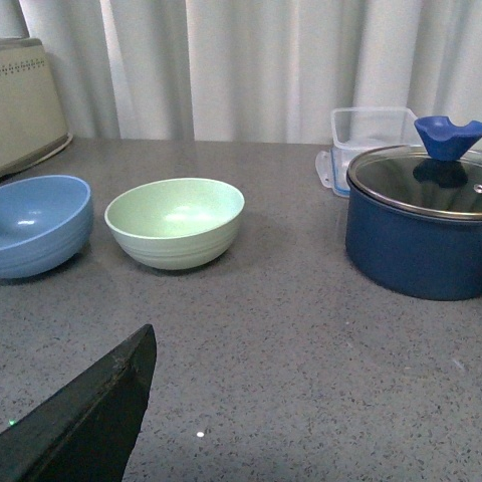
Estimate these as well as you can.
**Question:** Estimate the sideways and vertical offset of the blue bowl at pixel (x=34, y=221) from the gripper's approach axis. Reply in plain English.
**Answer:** The in-plane displacement from the gripper axis to the blue bowl at pixel (x=34, y=221) amounts to 11.0 inches to the left and 5.0 inches down.

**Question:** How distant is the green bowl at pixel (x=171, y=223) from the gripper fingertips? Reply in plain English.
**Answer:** The green bowl at pixel (x=171, y=223) is located 14.8 inches from the end effector's fingertips.

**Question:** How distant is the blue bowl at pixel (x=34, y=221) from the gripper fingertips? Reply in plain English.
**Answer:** The blue bowl at pixel (x=34, y=221) is located 17.4 inches from the end effector's fingertips.

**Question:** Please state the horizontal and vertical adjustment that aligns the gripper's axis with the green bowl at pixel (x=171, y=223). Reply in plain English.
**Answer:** To line the gripper up with the green bowl at pixel (x=171, y=223) in its own frame, it should move 5.2 inches to the left and 5.3 inches down.

